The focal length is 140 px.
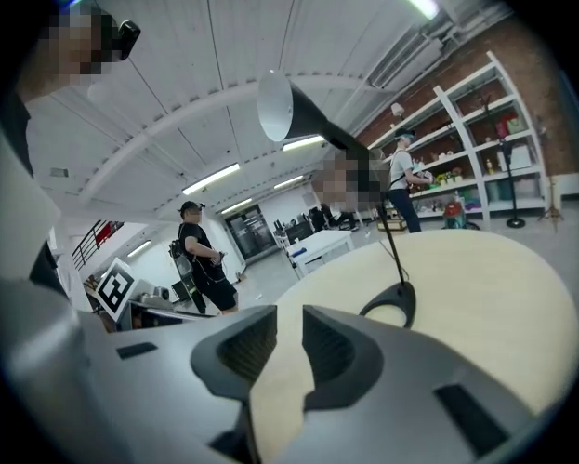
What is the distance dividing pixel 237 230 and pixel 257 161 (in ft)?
8.003

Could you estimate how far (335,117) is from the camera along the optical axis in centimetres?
267.6

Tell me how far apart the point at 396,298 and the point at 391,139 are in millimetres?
3427

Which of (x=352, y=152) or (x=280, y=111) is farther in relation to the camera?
(x=352, y=152)

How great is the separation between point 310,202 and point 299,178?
0.938 metres

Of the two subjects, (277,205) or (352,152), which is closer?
(352,152)

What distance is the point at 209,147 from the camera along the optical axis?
2.077 m

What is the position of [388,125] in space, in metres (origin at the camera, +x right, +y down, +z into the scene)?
(2.172, -2.367, 2.279)

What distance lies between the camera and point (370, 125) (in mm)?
2692

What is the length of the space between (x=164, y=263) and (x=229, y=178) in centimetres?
365.1

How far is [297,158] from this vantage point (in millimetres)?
4187

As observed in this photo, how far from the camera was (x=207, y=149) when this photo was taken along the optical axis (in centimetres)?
208.6

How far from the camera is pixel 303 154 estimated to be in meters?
4.047

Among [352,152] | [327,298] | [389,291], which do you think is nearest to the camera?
[352,152]

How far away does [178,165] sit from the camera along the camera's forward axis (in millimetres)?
2031

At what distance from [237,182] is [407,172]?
13.323ft

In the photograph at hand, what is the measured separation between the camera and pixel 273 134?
280 mm

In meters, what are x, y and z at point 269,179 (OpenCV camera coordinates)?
(-0.737, -1.877, 4.865)

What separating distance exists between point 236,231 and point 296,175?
2.915 meters

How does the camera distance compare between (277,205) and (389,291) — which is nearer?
(389,291)

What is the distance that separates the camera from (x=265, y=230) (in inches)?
188.33

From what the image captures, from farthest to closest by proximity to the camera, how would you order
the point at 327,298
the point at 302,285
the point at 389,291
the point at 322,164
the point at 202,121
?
1. the point at 322,164
2. the point at 202,121
3. the point at 302,285
4. the point at 327,298
5. the point at 389,291

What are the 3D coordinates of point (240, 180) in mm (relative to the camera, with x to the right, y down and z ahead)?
(-1471, -1534, 3951)
